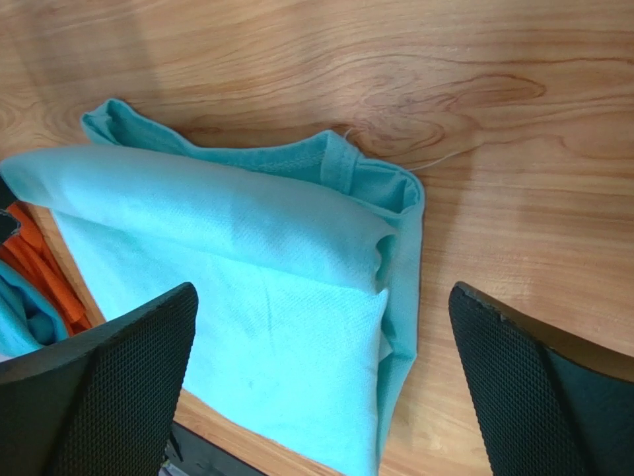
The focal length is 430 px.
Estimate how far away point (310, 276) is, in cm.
16.2
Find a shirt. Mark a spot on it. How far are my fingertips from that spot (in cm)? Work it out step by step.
Where the fingertips would meet: at (326, 285), depth ≈ 14.9 cm
Shirt: at (247, 287), depth ≈ 21.8 cm
Ahead = object depth - fingertip depth = 21.8 - 14.9 = 6.9 cm
Right of the fingertips ≈ -4.0 cm
Down from the fingertips ≈ 0.9 cm
Straight-line distance = √(ahead² + right² + down²) = √(6.9² + (-4.0)² + 0.9²) = 8.0 cm
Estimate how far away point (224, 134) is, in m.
0.23
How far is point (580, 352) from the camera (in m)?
0.08
